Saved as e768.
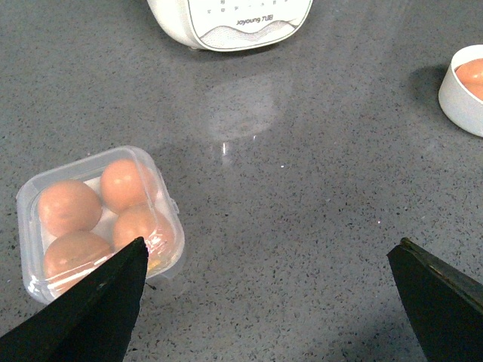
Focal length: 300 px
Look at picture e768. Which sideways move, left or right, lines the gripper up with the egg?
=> left
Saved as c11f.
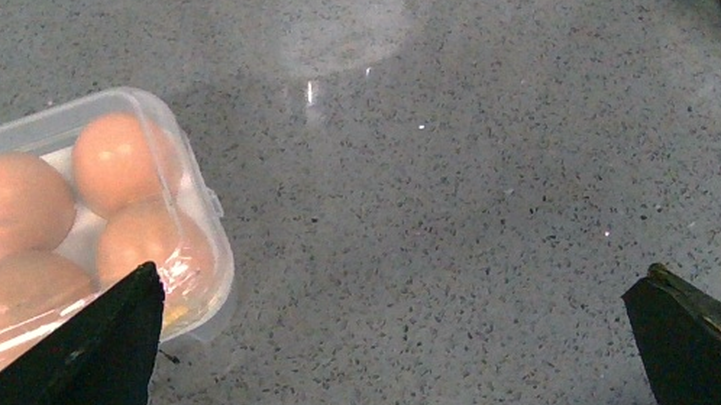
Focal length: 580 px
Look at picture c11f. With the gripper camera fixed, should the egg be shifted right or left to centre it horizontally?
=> right
